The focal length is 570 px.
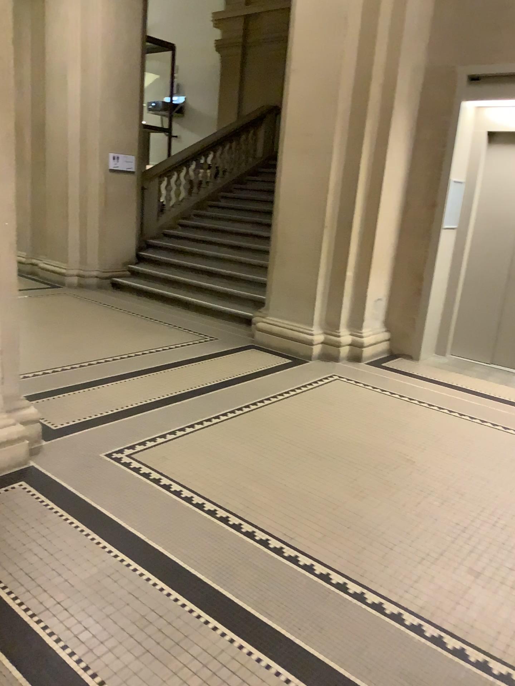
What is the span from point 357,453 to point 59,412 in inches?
74.3

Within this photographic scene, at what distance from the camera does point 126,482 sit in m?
2.89

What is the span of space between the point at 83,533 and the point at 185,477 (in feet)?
2.23

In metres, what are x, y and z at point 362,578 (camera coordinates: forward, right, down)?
(2.32, 0.43, 0.99)

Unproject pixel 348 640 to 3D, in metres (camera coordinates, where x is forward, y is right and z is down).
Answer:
(1.99, 0.32, 1.06)

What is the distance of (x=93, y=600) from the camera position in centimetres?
208

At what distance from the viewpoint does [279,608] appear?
2115 millimetres

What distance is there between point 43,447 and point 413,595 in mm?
2043

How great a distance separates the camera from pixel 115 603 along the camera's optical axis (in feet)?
6.79

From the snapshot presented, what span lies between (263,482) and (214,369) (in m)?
1.84

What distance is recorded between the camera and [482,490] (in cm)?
314

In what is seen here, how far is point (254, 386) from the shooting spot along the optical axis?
4477 millimetres

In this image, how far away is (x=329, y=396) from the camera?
4.38 meters

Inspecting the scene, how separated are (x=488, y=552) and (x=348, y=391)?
205 centimetres

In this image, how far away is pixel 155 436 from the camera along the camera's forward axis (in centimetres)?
346

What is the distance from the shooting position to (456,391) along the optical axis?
15.6ft

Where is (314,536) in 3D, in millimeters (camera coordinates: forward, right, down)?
(2580, 259, 907)

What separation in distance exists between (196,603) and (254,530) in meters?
0.54
